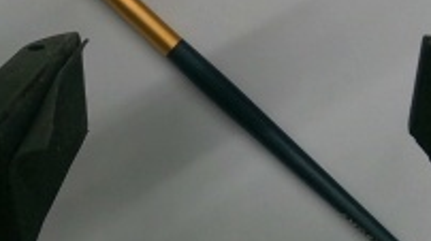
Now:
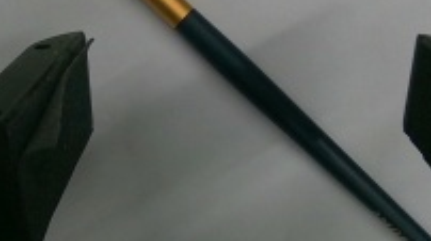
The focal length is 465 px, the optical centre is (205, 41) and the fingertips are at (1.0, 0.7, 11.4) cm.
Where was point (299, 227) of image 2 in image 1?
[275, 227]
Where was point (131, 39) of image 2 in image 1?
[128, 65]
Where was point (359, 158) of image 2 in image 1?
[323, 161]
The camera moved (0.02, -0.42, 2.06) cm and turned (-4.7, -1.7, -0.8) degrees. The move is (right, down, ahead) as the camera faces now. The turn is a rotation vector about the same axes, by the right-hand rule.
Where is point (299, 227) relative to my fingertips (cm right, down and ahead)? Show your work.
In image 1: (275, 227)
Lens distortion: small
Without the rotation = (275, 227) rotated by (4.7, 1.7, 0.8) degrees = (285, 186)
Disparity in y = 186 - 227 = -41 px
Pixels from centre = 186 - 41 = 145 px
Depth = (focal length · move down - pixels from centre · move ahead) / disparity = (465 · (-0.42) - 145 · 2.06) / (-41) = (-195.3 - 298.7) / (-41) = -494 / (-41) = 12.0 cm
Right of the camera = (x - centre x) · depth / focal length = (299 - 205) · 12.0 / 465 = 2.4 cm
Down from the camera = (y - centre y) · depth / focal length = (227 - 41) · 12.0 / 465 = 4.8 cm
From the fingertips = (right, down, depth) - fingertips = (2.4, 4.8, 12.0) - (1.0, 0.7, 11.4) = (1.4, 4.1, 0.6) cm
Is that point where the fingertips would close? no
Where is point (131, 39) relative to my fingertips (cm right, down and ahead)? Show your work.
In image 1: (128, 65)
Lens distortion: small
Without the rotation = (128, 65) rotated by (4.7, 1.7, 0.8) degrees = (142, 26)
Disparity in y = 26 - 39 = -13 px
Pixels from centre = 26 - 41 = -15 px
Depth = (focal length · move down - pixels from centre · move ahead) / disparity = (465 · (-0.42) - (-15) · 2.06) / (-13) = (-195.3 - (-30.9)) / (-13) = -164.4 / (-13) = 12.6 cm
Right of the camera = (x - centre x) · depth / focal length = (131 - 205) · 12.6 / 465 = -2.0 cm
Down from the camera = (y - centre y) · depth / focal length = (39 - 41) · 12.6 / 465 = -0.1 cm
From the fingertips = (right, down, depth) - fingertips = (-2.0, -0.1, 12.6) - (1.0, 0.7, 11.4) = (-3.0, -0.8, 1.2) cm
Is that point where the fingertips would close? maybe
